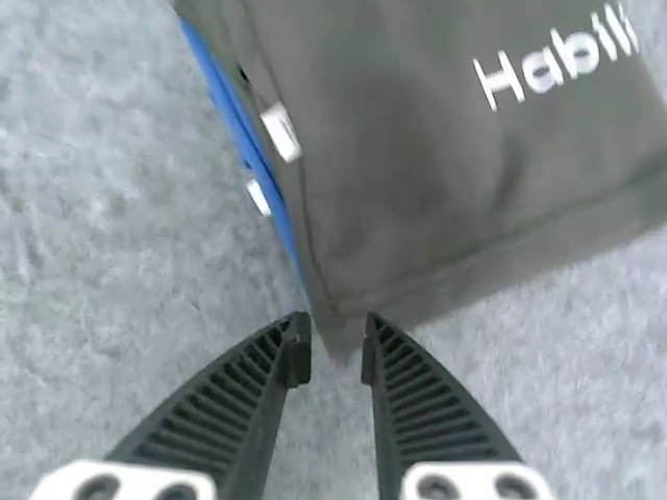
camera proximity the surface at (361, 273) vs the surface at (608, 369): surface at (361, 273)
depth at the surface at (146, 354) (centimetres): 19.9
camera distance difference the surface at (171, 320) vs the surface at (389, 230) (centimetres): 3.5
